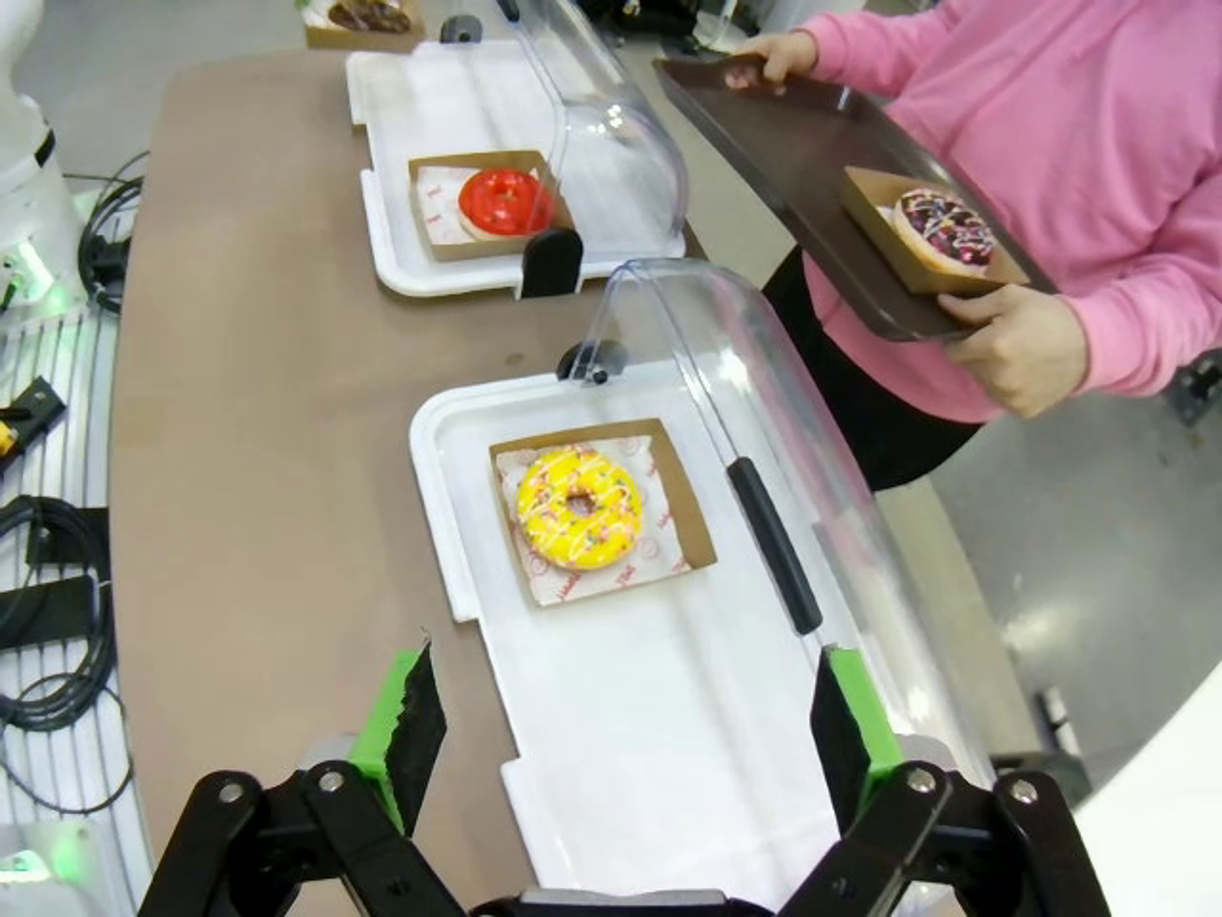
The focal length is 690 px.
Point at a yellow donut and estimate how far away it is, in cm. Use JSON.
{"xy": [579, 501], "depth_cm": 50.1}
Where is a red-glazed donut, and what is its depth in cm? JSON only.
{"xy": [503, 201], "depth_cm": 63.1}
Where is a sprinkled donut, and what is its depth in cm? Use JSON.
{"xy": [936, 224], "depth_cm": 45.9}
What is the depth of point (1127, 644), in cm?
180.3
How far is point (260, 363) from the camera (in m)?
0.53
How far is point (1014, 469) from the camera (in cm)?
202.3
